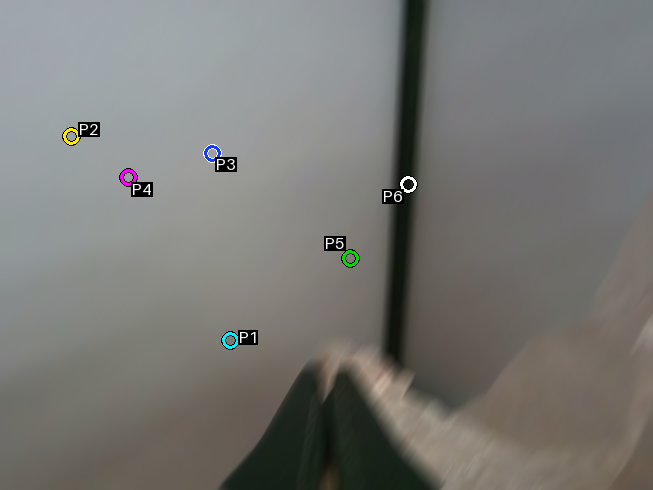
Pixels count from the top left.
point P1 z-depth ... 20 inches
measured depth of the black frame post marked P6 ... 29 inches
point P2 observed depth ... 12 inches
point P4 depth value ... 14 inches
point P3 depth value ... 16 inches
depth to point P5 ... 27 inches
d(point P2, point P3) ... 5 inches
